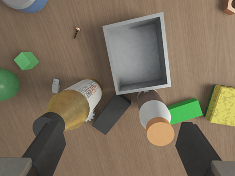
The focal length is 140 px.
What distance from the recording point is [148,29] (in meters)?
0.249

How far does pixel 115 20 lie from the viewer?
254 mm

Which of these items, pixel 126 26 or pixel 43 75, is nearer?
pixel 126 26

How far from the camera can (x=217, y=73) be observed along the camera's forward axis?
25.7 cm

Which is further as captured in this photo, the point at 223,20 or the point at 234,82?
the point at 234,82

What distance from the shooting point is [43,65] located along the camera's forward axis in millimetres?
291

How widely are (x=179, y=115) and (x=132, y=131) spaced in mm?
107

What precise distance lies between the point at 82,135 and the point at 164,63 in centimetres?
24.4

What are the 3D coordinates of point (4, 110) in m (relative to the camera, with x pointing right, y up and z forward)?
(-0.273, -0.055, 0.331)

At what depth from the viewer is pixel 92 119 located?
12.23 inches

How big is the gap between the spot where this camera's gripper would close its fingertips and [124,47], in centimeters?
20.3

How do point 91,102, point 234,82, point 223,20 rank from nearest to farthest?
point 91,102, point 223,20, point 234,82

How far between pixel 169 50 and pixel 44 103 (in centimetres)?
29.1

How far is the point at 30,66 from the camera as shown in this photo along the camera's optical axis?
11.05 inches

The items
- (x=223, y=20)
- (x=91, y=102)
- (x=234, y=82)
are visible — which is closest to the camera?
(x=91, y=102)

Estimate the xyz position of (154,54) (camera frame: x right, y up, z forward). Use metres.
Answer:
(0.069, 0.062, 0.259)

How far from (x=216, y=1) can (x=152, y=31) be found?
11.3 cm

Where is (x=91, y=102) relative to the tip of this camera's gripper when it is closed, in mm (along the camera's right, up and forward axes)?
(-42, 7, 122)

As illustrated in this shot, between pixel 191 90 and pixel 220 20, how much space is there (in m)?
0.132

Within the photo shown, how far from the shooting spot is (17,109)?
1.069ft

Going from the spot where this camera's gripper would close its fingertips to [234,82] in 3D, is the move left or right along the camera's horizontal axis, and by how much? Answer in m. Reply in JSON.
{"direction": "right", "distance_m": 0.218}

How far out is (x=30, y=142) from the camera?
346 mm

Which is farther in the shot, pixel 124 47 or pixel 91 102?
pixel 124 47

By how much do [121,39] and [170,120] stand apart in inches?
7.29

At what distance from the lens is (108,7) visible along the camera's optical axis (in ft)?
0.821

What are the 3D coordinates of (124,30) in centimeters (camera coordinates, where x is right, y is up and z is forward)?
(1.4, 10.7, 25.4)
